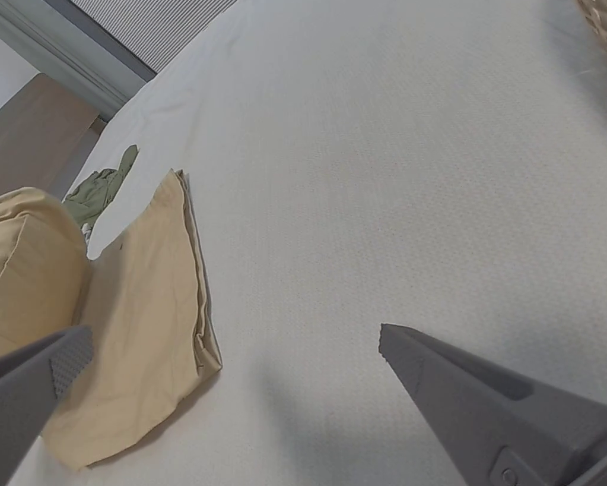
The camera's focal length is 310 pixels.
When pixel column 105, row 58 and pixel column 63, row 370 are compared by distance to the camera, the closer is pixel column 63, row 370.
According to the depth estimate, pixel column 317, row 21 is 316 millimetres from the camera.
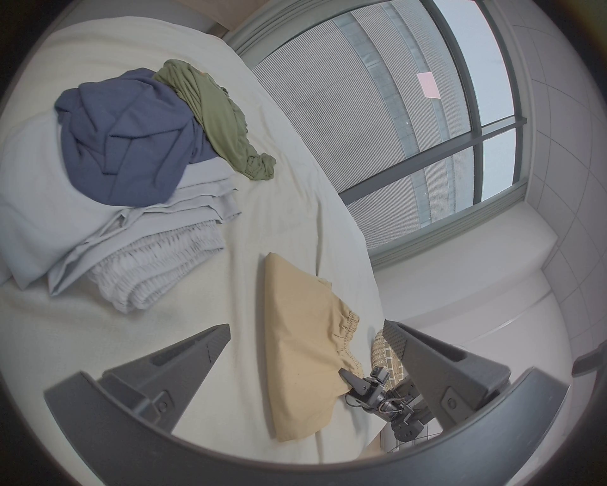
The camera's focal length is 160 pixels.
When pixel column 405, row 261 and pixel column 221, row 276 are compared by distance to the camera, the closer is pixel column 221, row 276.
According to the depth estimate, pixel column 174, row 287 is 127 millimetres from the camera.
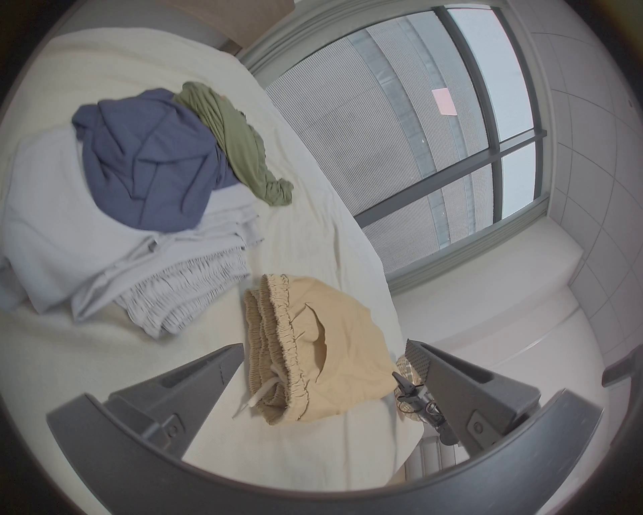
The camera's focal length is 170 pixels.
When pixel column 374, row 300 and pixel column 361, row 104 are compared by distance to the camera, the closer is pixel column 374, row 300.
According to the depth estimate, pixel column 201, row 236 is 150 millimetres from the camera.
